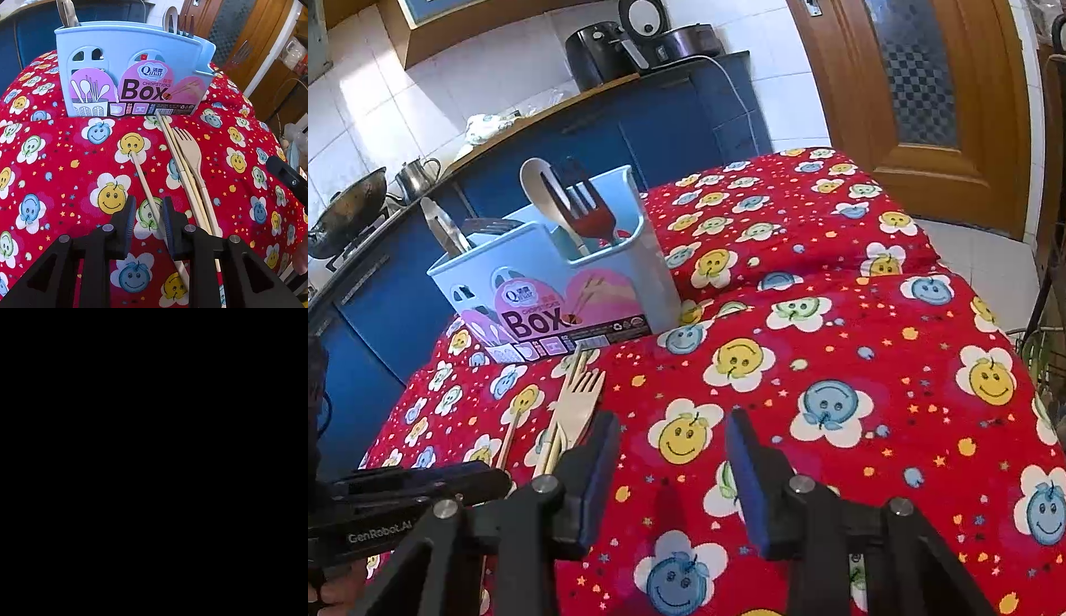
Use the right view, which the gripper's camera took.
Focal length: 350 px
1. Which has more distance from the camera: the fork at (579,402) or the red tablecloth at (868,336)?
the fork
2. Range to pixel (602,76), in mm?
987 mm
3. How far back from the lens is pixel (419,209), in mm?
553 mm
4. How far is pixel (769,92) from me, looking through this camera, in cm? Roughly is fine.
127 cm
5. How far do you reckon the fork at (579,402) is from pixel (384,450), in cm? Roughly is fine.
29 cm
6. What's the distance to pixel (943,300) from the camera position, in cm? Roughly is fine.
17 cm
